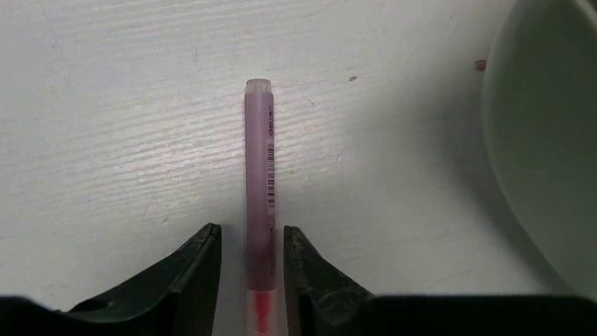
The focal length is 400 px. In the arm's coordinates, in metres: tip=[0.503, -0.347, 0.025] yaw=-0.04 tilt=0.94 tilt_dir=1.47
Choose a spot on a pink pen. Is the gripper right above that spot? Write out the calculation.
Pink pen: at (258, 98)
Spot straight below the gripper: (250, 232)
Offset right in the image ≈ 0.003 m
Offset up in the image ≈ 0.053 m
Image right, in the arm's axes = (cos(yaw), sin(yaw)) = (cos(-0.04), sin(-0.04)) = (0.999, -0.040)
Image up, in the arm's axes = (-sin(yaw), cos(yaw)) = (0.040, 0.999)
Move = offset right · image right + offset up · image up = 0.003 · (0.999, -0.040) + 0.053 · (0.040, 0.999) = (0.005, 0.053) m
Goal = tip + move = (0.503, -0.347) + (0.005, 0.053) = (0.508, -0.294) m
Distance to move = √(0.005² + 0.053²) = 0.053 m
Lined up (within 0.02 m)? 0.053 ≥ 0.02, so no
